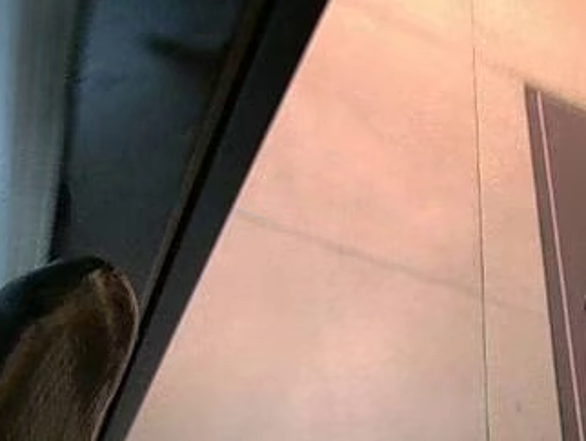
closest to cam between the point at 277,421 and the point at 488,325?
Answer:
That would be the point at 277,421.
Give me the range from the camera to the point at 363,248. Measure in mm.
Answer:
About 1031 mm.
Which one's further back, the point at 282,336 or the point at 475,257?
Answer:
It's the point at 475,257.
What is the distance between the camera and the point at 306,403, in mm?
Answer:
It's about 865 mm away.
